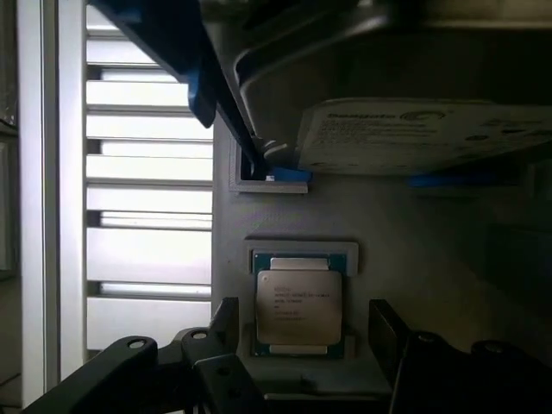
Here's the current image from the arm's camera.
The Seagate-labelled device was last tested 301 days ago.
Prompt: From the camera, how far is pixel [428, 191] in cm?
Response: ~17.4 centimetres

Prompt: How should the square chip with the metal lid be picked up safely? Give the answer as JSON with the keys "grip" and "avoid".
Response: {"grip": "hold it gently by its opposite edges", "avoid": "touching the contacts underneath or squeezing hard"}

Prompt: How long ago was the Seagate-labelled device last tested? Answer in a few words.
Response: 301 days ago

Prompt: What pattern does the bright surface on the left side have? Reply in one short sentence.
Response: It has parallel light-coloured slats with dark gaps between them.

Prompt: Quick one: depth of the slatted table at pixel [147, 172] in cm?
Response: ~18.7 centimetres

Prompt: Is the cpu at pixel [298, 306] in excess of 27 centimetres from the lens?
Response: no

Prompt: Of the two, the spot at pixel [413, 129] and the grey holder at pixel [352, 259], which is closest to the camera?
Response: the spot at pixel [413, 129]

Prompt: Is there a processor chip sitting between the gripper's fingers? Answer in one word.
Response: Yes

